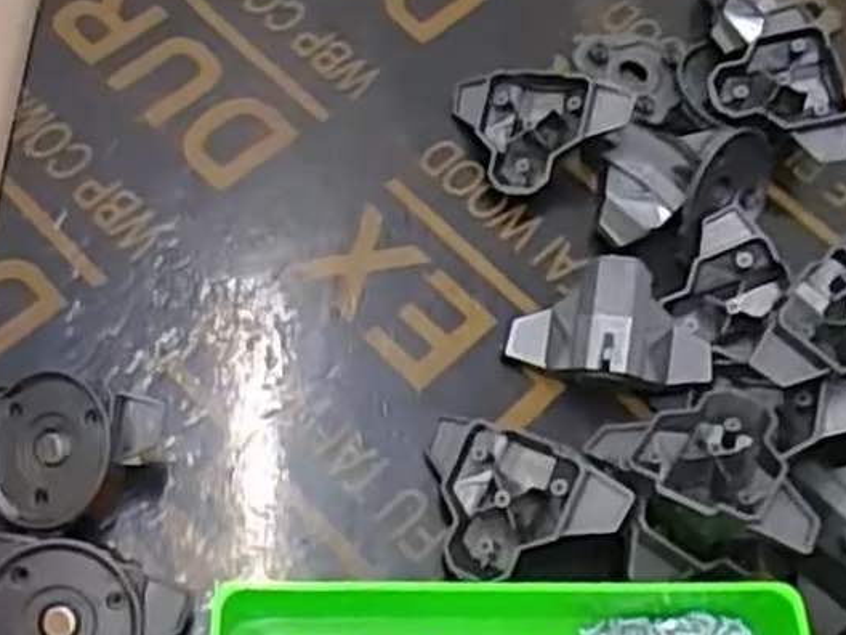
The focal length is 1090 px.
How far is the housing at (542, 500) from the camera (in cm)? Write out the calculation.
Opposite edges: (440, 500), (634, 500)
Real span ≈ 5.6 cm
Span in the image = 634 − 440 = 194 px
Distance from the camera = focal length × real span ÷ span in the image = 1090 × 5.6 ÷ 194 = 31.5 cm
